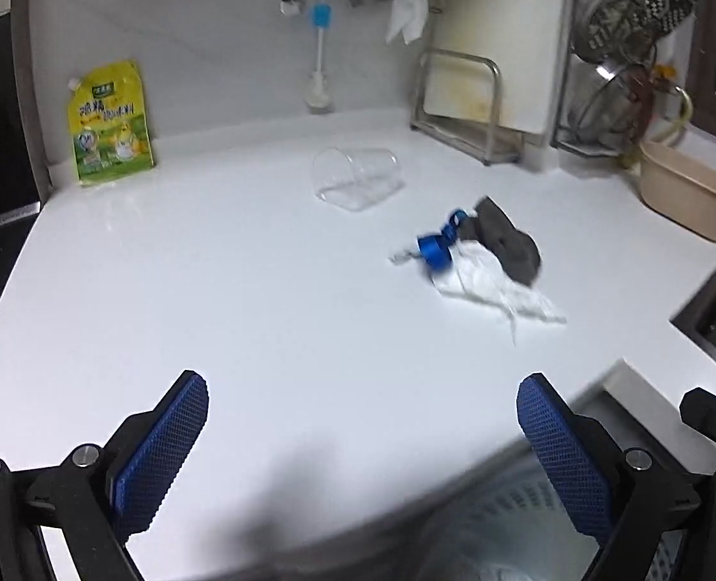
(1) How much distance separates the camera from the spot at pixel (x=147, y=118)? Answer in m.
Solution: 0.501
(2) How far does the spot at pixel (x=569, y=236) lie from the point of view of this shot? Answer in m.
Solution: 0.401
(3) Which sits closer to the camera, the spot at pixel (x=598, y=246) or the spot at pixel (x=444, y=482), in this frame?
Solution: spot at pixel (x=444, y=482)
(4) Is the spot at pixel (x=507, y=371) in excess of 0.3 meters from the lens? (Y/N)
Solution: N
(5) In terms of depth, which comes first from the camera: the spot at pixel (x=464, y=99) or the spot at pixel (x=567, y=330)?
Solution: spot at pixel (x=567, y=330)
